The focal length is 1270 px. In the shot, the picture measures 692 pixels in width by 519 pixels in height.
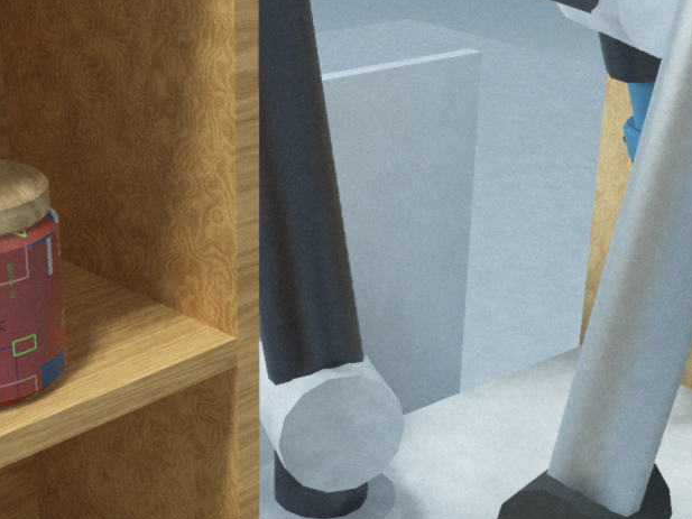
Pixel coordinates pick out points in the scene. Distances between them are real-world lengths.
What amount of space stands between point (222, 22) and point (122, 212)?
0.471ft

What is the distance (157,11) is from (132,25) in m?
0.022

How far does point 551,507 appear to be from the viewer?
30.71 inches

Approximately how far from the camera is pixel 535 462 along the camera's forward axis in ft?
3.857

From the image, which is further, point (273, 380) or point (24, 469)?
point (273, 380)

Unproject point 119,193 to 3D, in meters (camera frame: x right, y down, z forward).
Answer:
(-0.124, -0.036, 0.689)

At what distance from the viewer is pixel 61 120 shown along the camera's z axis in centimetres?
70.9

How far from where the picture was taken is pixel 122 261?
704 millimetres

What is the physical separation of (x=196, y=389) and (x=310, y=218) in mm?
255

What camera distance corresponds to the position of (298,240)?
3.019 ft

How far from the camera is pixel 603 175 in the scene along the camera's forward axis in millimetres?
1345

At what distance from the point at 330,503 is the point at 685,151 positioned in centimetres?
46.5

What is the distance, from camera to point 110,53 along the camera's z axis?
662mm

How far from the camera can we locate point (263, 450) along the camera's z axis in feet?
4.726

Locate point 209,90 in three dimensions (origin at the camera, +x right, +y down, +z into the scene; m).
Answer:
(-0.067, -0.082, 0.616)

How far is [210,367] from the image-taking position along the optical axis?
643 mm

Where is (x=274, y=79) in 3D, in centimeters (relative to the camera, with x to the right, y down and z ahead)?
(-4.9, -12.4, 86.9)

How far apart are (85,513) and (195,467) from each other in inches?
5.36

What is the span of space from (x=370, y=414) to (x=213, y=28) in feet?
1.458
